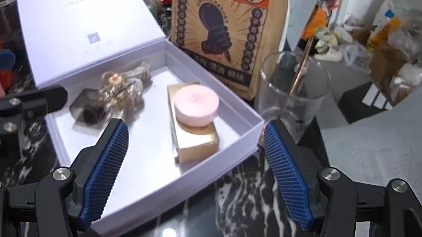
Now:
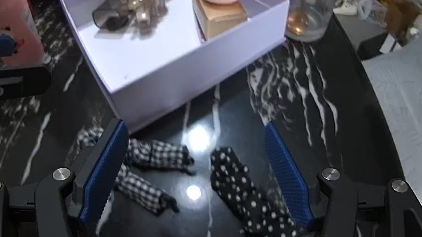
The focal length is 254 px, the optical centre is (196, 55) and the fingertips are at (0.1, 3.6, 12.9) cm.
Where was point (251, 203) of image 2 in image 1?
out of view
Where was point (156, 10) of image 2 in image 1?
[133, 105]
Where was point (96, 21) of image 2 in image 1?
[73, 112]
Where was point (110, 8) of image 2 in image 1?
[87, 97]
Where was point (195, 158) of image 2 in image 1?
out of view
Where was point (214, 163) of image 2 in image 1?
out of view
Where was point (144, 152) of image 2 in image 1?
out of view
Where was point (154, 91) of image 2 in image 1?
[128, 216]
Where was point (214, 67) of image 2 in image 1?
[184, 191]
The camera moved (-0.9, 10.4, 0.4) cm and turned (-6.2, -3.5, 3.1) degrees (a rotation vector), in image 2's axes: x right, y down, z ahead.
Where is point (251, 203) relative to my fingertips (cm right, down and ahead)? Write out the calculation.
In image 1: out of view, so can't triangulate
Depth ≈ 14.9 cm
Right of the camera ≈ 3.7 cm
Down from the camera ≈ 10.1 cm
From the fingertips = (right, down, depth) - fingertips = (3.7, 10.1, 14.9) - (0.1, 3.6, 12.9) = (3.6, 6.5, 2.0) cm
Between the fingers? no
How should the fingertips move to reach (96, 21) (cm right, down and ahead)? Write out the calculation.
In image 1: (73, 112)
Lens distortion: too large to triangulate
Depth ≈ 33.6 cm
Right of the camera ≈ -14.0 cm
Down from the camera ≈ -4.7 cm
From the fingertips = (right, down, depth) - fingertips = (-14.0, -4.7, 33.6) - (0.1, 3.6, 12.9) = (-14.1, -8.3, 20.7) cm
Between the fingers? no
